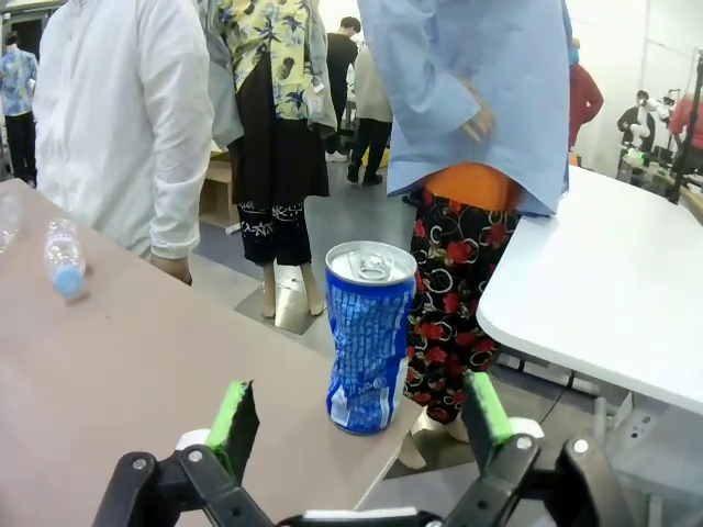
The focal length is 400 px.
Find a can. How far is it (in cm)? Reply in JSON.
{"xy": [369, 273], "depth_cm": 21.1}
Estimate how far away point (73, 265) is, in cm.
36.1
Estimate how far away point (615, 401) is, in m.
1.343
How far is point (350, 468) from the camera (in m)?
0.243
